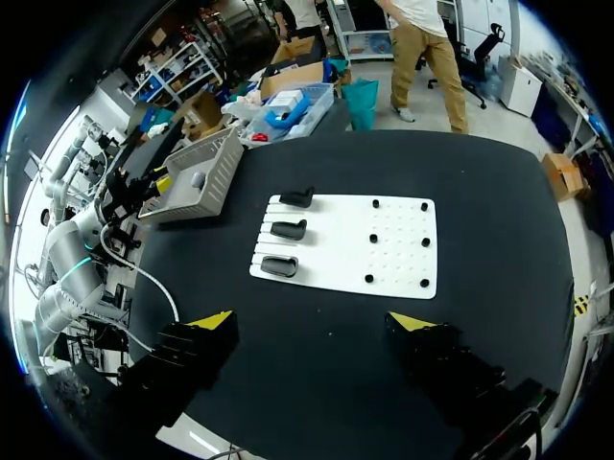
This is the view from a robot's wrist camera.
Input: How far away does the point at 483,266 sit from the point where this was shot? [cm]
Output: 23 cm
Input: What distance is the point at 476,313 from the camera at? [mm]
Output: 209 mm
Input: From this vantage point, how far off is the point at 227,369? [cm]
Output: 29 cm
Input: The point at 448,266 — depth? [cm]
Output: 25 cm
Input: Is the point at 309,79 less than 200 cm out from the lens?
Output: yes
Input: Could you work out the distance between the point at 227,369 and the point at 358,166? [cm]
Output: 45 cm
